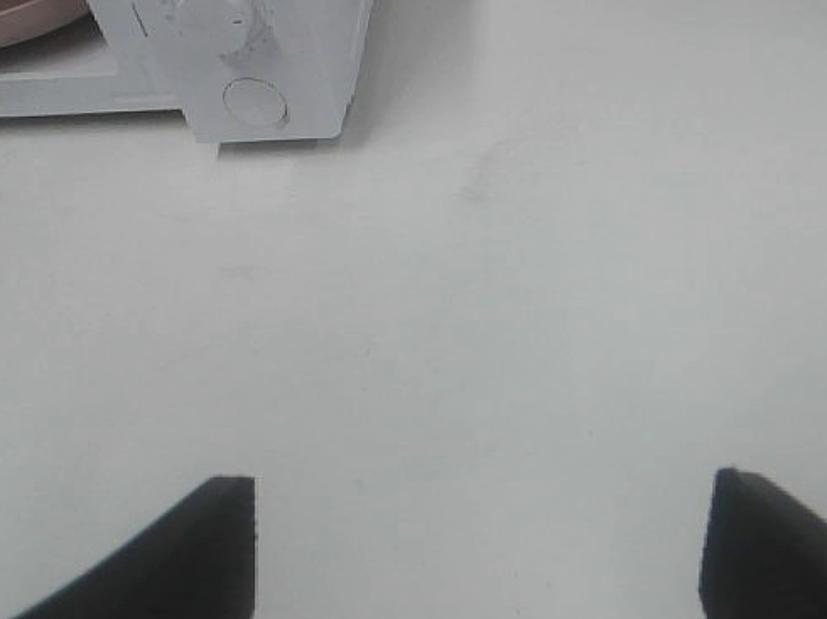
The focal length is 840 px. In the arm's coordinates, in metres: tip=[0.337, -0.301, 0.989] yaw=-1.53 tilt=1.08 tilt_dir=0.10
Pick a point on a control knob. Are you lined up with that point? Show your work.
Control knob: at (213, 12)
Going straight down, the gripper lands: below the picture
Offset right in the picture ≈ -0.139 m
Offset up in the picture ≈ 0.338 m
Picture right, in the arm's axes = (cos(yaw), sin(yaw)) = (cos(-1.53), sin(-1.53)) = (0.041, -0.999)
Picture up, in the arm's axes = (-sin(yaw), cos(yaw)) = (0.999, 0.041)
Move = offset right · picture right + offset up · picture up = -0.139 · (0.041, -0.999) + 0.338 · (0.999, 0.041) = (0.332, 0.153) m
New position = tip + move = (0.337, -0.301) + (0.332, 0.153) = (0.669, -0.148) m
Length of the move = √(0.332² + 0.153²) = 0.366 m
Lined up (within 0.02 m)? 0.366 ≥ 0.02, so no
